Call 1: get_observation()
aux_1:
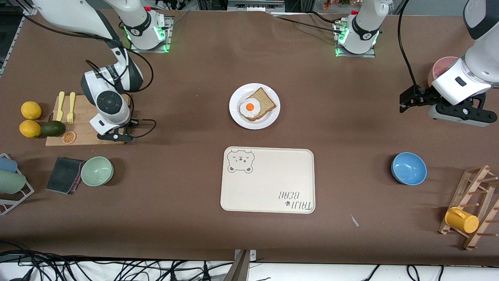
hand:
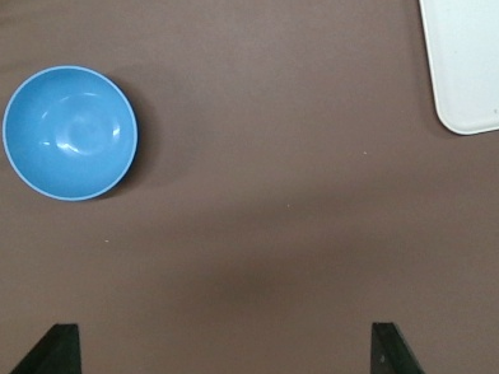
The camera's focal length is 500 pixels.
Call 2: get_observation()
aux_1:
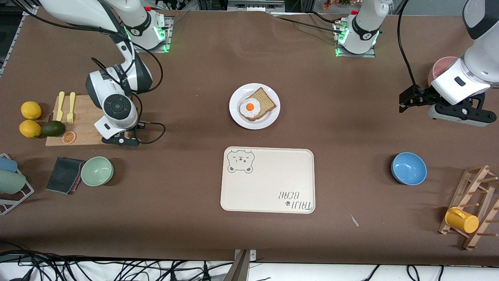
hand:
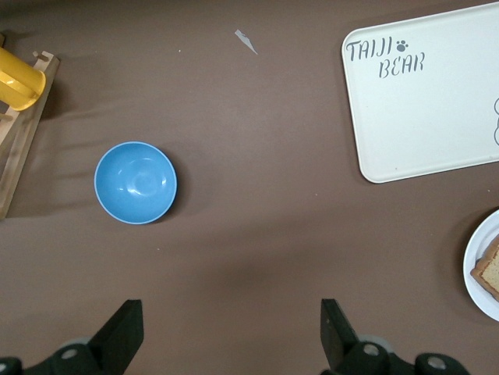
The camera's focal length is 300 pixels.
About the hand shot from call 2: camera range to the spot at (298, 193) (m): 0.536
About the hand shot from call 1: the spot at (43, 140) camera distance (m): 0.517
